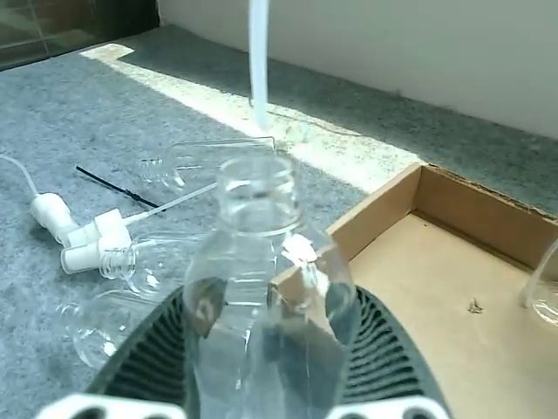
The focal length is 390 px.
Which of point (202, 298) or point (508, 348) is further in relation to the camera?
point (508, 348)

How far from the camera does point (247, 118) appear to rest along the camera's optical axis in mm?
427

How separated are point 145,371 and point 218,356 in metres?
0.021

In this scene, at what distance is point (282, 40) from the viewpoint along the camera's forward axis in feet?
1.759

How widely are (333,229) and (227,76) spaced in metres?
0.354

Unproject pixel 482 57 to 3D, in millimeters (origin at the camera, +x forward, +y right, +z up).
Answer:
(392, 192, 152)

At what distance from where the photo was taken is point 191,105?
1.480 feet

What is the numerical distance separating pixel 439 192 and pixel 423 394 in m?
0.225

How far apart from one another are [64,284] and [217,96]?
28.7 centimetres

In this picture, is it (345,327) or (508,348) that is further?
(508,348)

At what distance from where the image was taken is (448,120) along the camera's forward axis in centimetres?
42.0

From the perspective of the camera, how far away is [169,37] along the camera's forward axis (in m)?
0.628

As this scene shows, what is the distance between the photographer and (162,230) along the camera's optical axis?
0.293 metres

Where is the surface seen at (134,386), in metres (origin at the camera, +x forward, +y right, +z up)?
(0.080, -0.032, -0.036)

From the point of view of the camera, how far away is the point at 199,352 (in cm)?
9.9

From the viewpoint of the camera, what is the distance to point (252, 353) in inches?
4.00

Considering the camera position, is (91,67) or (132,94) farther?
(91,67)
